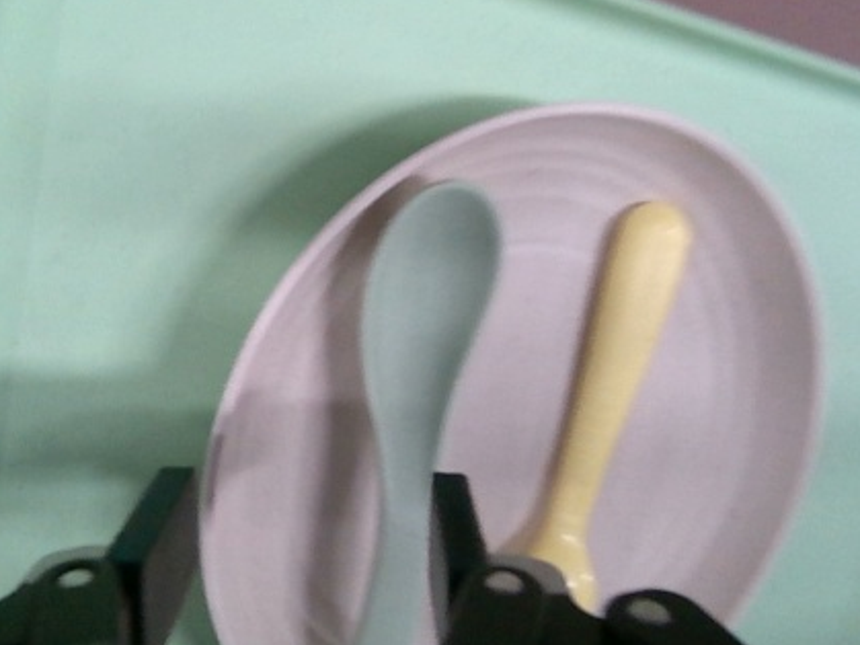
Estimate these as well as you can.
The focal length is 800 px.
left or right of the gripper, the spoon at (419, 337)? Right
left or right of the gripper, the tray at (109, 153)? Left
left or right of the gripper, the plate at (725, 356)? Right
left or right of the gripper, the fork at (614, 356)? Right
How far forward must the end effector still travel before its fingertips draw even with the tray at (109, 153) in centimeters? ~1.9cm
